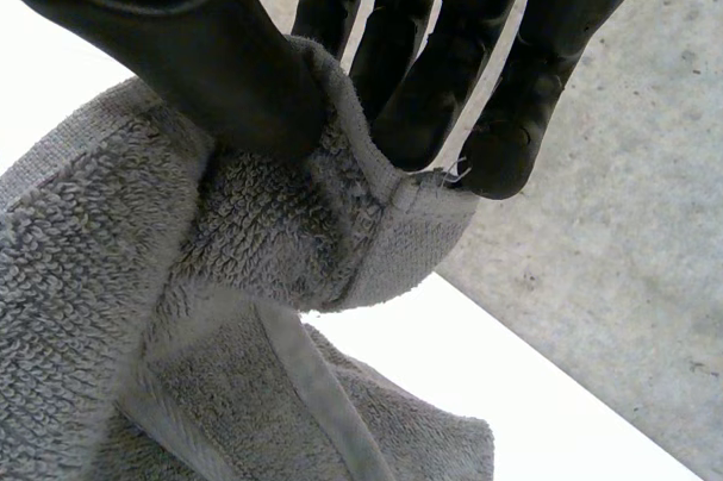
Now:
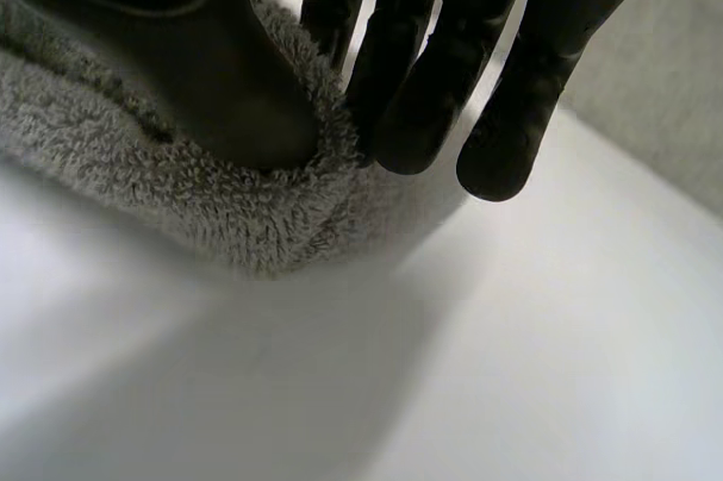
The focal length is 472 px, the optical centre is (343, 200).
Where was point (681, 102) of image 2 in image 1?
[650, 364]
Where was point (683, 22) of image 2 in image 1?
[639, 295]
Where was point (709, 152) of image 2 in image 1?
[683, 413]
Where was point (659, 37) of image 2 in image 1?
[622, 305]
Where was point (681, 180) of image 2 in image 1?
[663, 437]
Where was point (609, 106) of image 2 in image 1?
[586, 359]
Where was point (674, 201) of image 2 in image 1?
[661, 466]
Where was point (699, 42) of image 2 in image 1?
[656, 314]
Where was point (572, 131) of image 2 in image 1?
[556, 385]
